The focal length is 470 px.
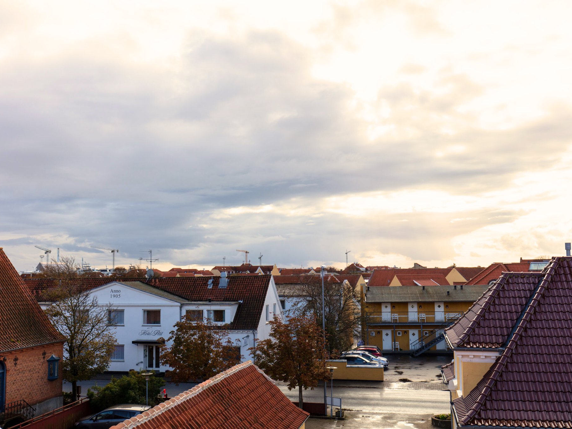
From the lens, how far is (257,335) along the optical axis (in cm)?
3883

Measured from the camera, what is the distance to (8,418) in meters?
23.8

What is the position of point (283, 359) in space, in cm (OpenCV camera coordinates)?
(-17, 834, 2733)

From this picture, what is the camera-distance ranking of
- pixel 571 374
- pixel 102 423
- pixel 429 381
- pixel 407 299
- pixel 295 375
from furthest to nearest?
pixel 407 299, pixel 429 381, pixel 295 375, pixel 102 423, pixel 571 374

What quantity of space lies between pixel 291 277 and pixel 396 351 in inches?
709

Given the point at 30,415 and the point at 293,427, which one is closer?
the point at 293,427

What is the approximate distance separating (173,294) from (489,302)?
3148 cm

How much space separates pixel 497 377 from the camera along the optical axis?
13983mm

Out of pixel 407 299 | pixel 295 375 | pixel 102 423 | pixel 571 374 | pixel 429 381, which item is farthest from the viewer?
pixel 407 299

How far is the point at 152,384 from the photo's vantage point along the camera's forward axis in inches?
1083

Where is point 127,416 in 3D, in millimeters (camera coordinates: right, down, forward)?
(-7540, 9606, 22624)

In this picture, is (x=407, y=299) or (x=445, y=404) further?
(x=407, y=299)

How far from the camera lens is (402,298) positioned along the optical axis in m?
56.7

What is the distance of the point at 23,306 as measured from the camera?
28180mm

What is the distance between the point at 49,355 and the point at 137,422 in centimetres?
2094

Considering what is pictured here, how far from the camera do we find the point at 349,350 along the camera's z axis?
2003 inches

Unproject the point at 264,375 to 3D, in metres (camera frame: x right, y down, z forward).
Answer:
(-0.75, 5.59, 16.50)

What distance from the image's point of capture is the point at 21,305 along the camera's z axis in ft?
92.0

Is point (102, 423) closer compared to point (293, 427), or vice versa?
point (293, 427)

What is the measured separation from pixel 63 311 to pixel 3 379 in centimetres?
905

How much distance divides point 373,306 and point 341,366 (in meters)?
21.0

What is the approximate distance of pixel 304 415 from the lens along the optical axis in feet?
51.0

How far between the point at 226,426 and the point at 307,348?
51.7ft
